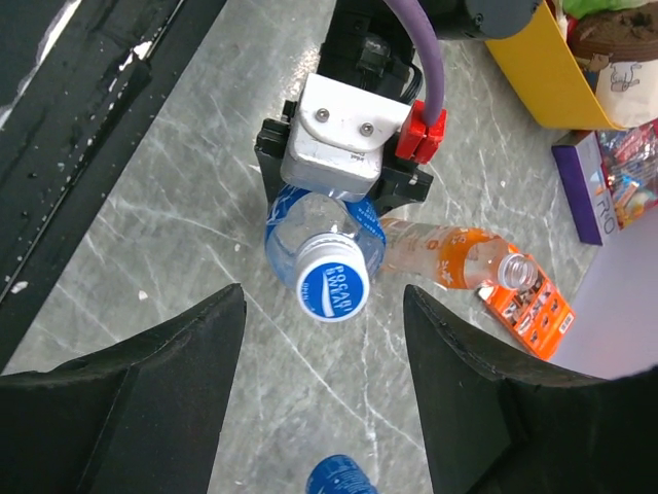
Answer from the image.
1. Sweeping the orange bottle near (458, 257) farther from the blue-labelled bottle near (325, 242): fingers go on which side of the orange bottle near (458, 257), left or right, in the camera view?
left
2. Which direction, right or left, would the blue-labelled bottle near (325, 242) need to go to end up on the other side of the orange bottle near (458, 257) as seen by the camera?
right
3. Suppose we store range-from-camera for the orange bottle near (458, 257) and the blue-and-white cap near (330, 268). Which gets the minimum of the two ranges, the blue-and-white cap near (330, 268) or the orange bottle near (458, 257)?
the blue-and-white cap
